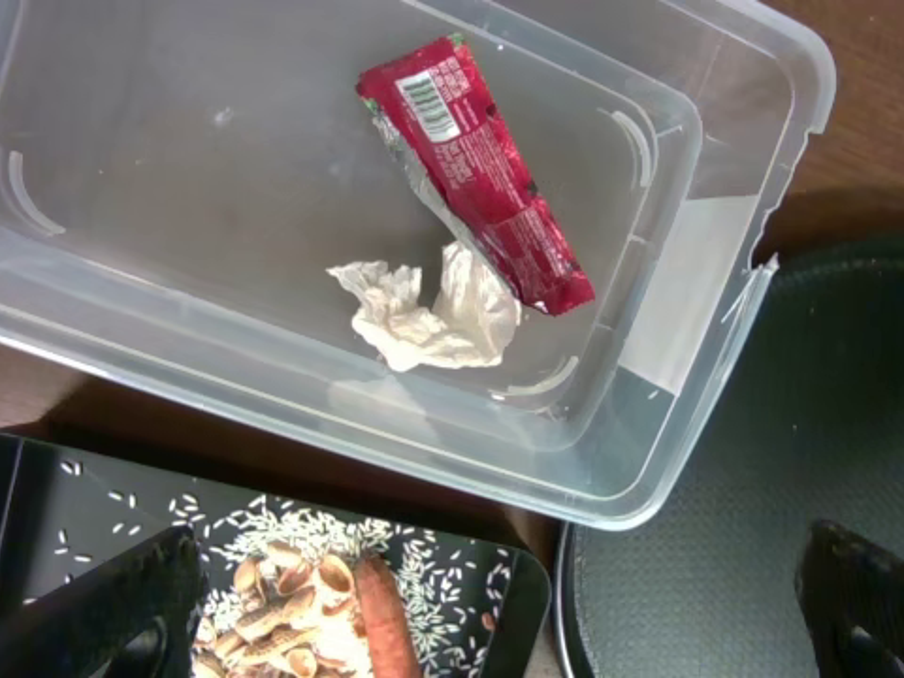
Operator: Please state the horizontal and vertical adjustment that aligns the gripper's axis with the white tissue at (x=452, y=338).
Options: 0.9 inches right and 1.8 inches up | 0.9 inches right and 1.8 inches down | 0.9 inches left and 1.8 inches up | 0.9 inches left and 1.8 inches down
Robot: 0.9 inches left and 1.8 inches down
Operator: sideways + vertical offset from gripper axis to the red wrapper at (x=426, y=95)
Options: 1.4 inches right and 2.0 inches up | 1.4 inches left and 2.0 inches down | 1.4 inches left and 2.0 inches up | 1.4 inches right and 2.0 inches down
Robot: 1.4 inches left and 2.0 inches up
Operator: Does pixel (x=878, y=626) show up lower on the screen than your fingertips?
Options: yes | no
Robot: yes
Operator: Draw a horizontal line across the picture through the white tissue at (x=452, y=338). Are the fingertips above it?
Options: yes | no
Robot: no
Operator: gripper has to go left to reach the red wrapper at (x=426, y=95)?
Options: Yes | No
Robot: Yes
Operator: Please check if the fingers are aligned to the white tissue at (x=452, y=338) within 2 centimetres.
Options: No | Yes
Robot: No
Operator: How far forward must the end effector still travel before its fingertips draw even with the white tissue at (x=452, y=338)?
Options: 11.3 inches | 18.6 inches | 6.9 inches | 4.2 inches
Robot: 6.9 inches
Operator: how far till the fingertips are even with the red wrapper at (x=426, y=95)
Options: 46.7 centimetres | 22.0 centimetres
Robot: 22.0 centimetres
